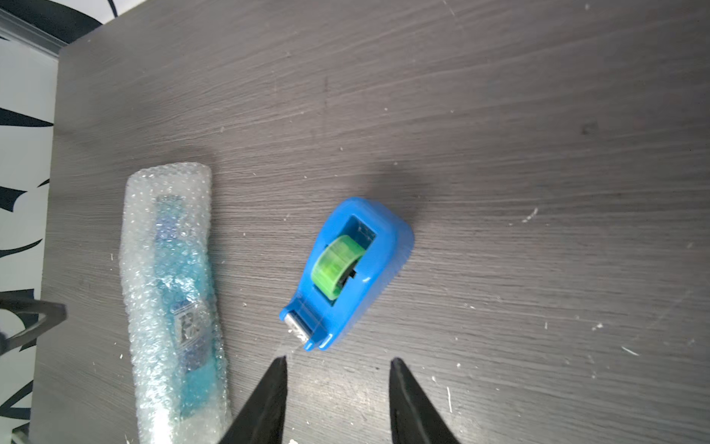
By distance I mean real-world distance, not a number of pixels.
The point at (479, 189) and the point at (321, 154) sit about 144 millimetres from each other.
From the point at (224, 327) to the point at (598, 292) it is 334 millimetres.
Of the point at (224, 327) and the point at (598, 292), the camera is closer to the point at (598, 292).
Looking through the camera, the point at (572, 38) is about 183 millimetres away.
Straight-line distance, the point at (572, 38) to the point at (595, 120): 57 millimetres.
